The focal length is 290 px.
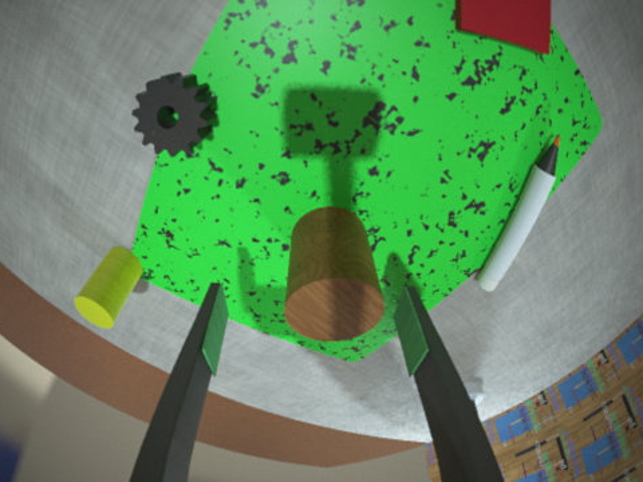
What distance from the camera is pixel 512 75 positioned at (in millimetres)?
115

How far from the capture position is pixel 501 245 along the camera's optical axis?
0.172m

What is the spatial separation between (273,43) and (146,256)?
166 millimetres

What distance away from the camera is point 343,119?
0.133 meters

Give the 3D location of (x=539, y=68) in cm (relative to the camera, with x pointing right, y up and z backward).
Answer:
(12.7, 9.8, -11.0)

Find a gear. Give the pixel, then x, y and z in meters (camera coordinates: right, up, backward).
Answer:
(164, 118), at (-0.077, 0.061, -0.117)

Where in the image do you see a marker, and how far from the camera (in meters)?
(521, 218), 0.155 meters

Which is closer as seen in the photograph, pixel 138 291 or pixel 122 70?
pixel 122 70

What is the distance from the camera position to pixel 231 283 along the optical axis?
19.8 centimetres

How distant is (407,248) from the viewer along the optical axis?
184 millimetres

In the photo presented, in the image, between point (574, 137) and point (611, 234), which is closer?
point (574, 137)

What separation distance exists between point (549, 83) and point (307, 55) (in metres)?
0.144

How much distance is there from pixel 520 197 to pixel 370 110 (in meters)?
0.117

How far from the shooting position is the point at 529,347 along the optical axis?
294mm

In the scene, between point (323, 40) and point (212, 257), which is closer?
point (323, 40)

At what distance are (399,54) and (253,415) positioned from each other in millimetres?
2916

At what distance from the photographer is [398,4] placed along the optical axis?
9.8 cm

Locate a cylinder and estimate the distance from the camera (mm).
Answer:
[331, 277], 116 mm

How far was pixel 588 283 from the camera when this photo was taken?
0.740 ft

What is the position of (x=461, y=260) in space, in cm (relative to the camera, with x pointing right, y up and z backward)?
(10.3, -1.4, -19.2)
